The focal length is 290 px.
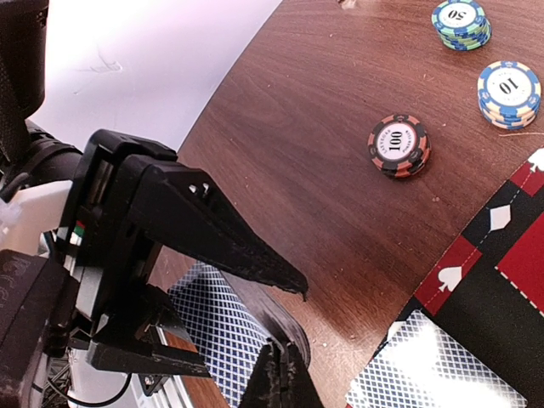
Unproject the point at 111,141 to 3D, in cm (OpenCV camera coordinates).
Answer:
(-5.8, -2.1, 8.9)

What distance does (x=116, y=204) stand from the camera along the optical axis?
0.088 meters

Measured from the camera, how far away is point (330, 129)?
221 mm

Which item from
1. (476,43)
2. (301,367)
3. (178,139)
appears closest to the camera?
(301,367)

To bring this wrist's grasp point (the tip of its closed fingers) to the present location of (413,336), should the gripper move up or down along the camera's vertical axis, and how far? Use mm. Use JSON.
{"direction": "down", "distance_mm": 18}

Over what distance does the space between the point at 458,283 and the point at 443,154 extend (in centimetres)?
7.7

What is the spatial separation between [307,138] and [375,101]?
0.064 metres

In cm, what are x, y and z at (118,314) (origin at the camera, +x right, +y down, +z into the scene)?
(-7.7, 5.5, 12.0)

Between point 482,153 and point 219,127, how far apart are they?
0.921 ft

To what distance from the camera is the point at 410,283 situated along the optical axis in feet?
0.484

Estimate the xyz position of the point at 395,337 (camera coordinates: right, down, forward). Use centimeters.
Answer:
(6.7, 7.6, 13.9)

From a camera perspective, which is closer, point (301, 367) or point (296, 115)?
point (301, 367)

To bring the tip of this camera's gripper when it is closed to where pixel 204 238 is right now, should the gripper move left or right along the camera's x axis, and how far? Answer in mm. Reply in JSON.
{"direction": "left", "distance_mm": 27}

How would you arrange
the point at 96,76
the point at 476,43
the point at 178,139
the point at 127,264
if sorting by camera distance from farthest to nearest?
the point at 178,139 > the point at 96,76 > the point at 476,43 > the point at 127,264

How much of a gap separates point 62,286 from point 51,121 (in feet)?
1.390

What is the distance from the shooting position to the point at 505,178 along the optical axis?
12.5 cm

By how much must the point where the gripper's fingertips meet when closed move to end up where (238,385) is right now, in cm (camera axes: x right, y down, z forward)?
(-1.7, 1.9, 0.6)

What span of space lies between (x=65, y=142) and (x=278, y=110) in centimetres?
34.6

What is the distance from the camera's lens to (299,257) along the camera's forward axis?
0.205 m

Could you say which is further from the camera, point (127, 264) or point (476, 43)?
point (476, 43)

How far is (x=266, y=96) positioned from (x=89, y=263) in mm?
249

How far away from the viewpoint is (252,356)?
0.336ft

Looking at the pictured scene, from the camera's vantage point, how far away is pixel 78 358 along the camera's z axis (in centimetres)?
52.9

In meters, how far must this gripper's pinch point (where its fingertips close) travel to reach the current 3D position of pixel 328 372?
0.094

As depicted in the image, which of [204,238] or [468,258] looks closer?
[204,238]

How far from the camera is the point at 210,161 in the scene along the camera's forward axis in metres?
0.326

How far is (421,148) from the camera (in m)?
0.156
